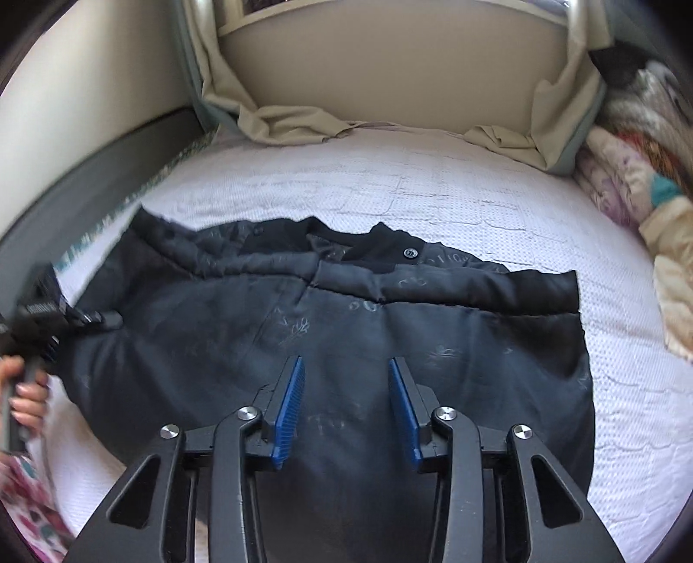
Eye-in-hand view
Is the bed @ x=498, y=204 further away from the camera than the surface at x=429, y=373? Yes
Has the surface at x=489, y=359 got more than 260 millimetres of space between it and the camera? No
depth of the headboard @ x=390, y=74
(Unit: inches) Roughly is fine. 24 inches or so.
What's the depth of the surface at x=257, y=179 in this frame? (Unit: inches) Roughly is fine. 22 inches from the camera.
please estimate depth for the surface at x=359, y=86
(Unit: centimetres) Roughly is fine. Roughly 68 centimetres.
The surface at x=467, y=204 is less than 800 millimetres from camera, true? Yes
